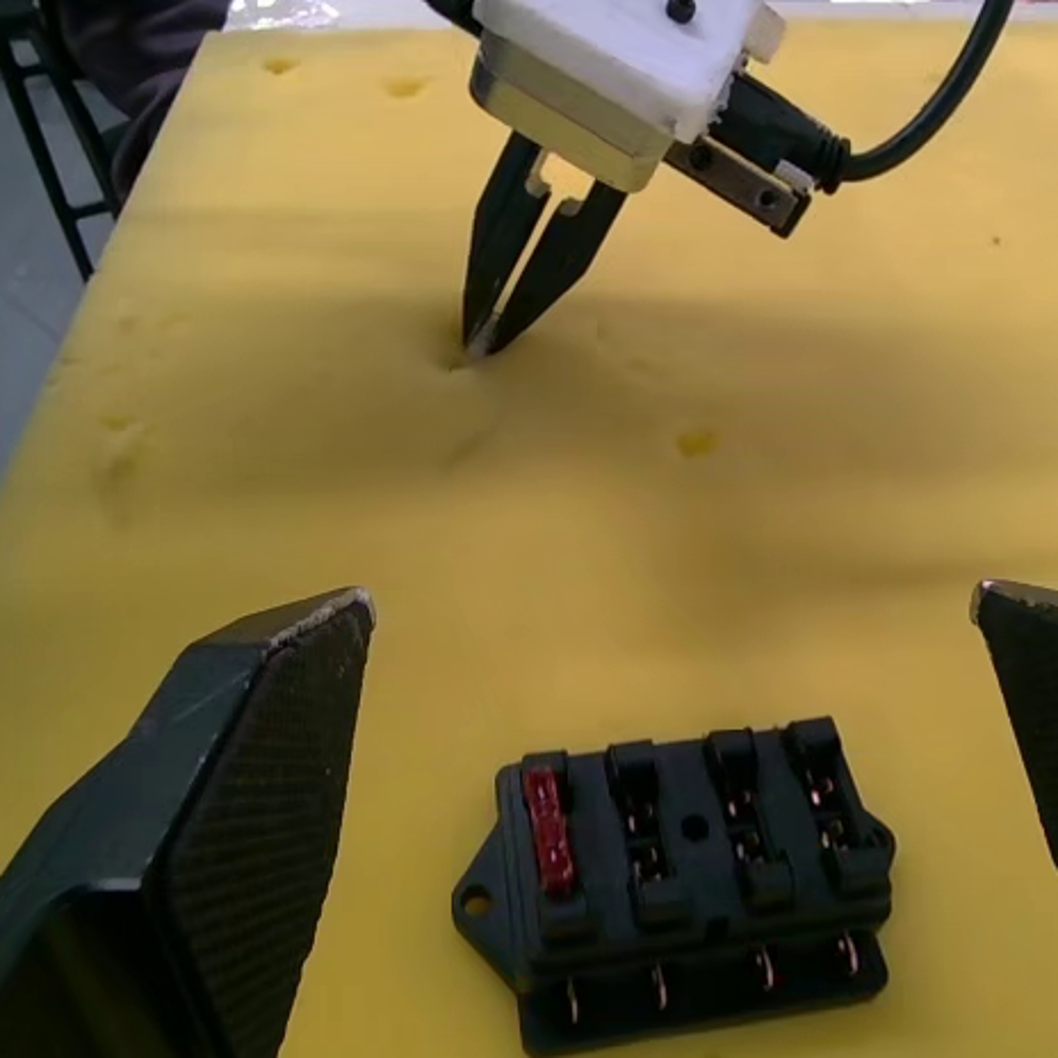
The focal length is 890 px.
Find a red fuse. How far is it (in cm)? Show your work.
Pixel: (539, 785)
Opposite edges: (538, 770), (561, 898)
Size in the image = √((561 − 538)² + (898 − 770)²) = 130 px
True size ≈ 2.0 cm
Depth = focal length × true size ÷ size in the image = 890 × 2.0 ÷ 130 = 13.7 cm
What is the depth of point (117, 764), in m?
0.064
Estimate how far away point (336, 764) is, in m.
0.090
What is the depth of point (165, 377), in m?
0.257
